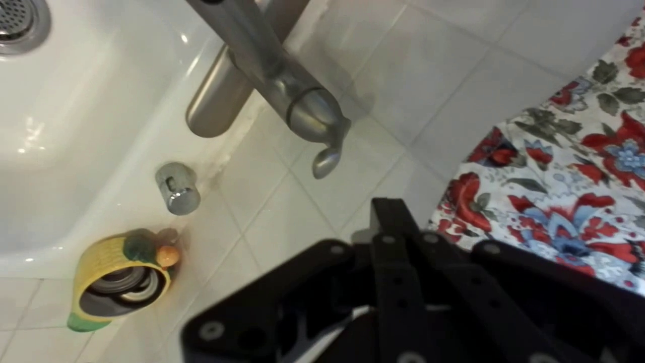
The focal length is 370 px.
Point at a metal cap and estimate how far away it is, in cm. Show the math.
Position in the image: (181, 193)
Opposite edges: (162, 195), (196, 180)
Size in pixels = √((196 − 162)² + (195 − 180)²) = 37 px
True size ≈ 4.6 cm
Depth = focal length × true size / size in pixels = 370 × 4.6 / 37 = 46.0 cm
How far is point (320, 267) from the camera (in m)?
0.110
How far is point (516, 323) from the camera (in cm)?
8.0
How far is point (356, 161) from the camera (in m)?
0.385
